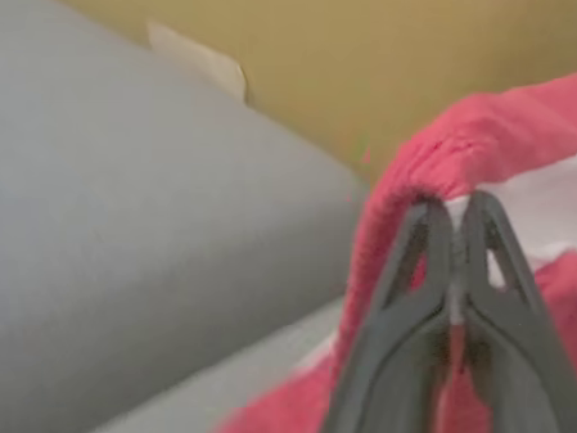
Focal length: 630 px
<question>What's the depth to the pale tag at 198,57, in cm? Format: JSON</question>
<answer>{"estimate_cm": 95.0}</answer>
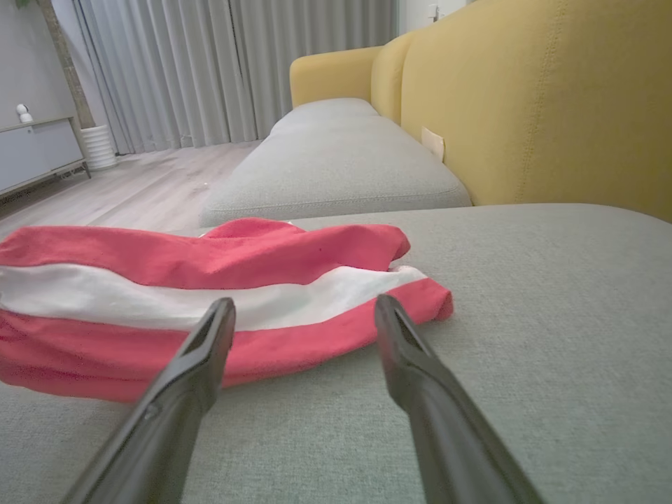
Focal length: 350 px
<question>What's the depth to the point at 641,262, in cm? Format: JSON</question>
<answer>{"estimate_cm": 32.8}</answer>
